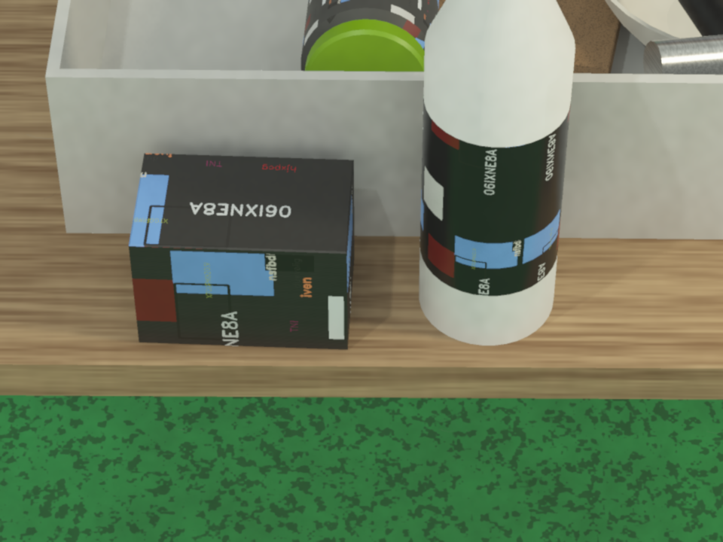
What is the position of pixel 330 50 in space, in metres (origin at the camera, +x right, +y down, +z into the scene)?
(-0.017, -0.123, 1.275)

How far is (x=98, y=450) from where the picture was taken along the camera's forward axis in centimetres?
233.0

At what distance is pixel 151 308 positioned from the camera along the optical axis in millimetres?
1243

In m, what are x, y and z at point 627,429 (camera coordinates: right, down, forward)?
(0.274, 0.163, 2.348)

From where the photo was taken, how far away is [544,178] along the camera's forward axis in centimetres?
118.3

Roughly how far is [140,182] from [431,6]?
0.21 metres

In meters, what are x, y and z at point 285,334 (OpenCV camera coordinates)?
(-0.042, 0.035, 1.253)

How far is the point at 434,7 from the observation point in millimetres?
1332

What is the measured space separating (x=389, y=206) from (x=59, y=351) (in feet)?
0.67

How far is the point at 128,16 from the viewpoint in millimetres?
1454

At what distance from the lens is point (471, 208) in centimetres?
118.9

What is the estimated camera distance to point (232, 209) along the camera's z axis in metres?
1.23

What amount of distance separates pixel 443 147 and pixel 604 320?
0.17m

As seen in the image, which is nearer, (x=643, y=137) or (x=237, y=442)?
(x=643, y=137)

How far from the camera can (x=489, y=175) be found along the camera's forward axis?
3.835 ft

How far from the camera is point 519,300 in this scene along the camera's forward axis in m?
1.24

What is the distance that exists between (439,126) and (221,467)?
3.923ft

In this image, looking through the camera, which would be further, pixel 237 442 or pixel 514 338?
pixel 237 442

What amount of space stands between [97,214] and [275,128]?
0.12 meters

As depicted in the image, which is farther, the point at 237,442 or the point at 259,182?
the point at 237,442

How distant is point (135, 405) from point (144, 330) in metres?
1.13
